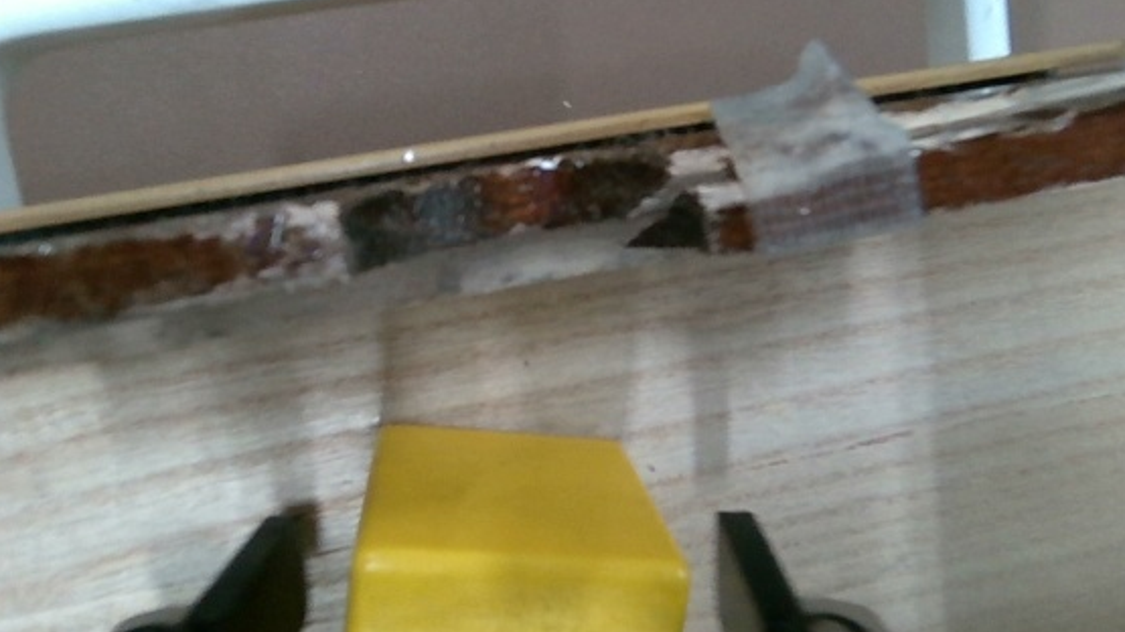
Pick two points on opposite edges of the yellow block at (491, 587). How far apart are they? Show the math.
Physical span: about 4.9 cm
Opposite edges: (352, 577), (685, 601)
Apparent span = sqrt((685 - 352)^2 + (601 - 577)^2) = 334 px
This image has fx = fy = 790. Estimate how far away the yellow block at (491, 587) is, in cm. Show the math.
Depth = focal length * physical span / apparent span = 790 * 4.9 / 334 = 11.6 cm
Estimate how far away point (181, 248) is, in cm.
8.1
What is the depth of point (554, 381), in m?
0.158
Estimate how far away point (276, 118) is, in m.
0.242
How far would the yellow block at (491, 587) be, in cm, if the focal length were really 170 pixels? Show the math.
Depth = focal length * physical span / apparent span = 170 * 4.9 / 334 = 2.5 cm
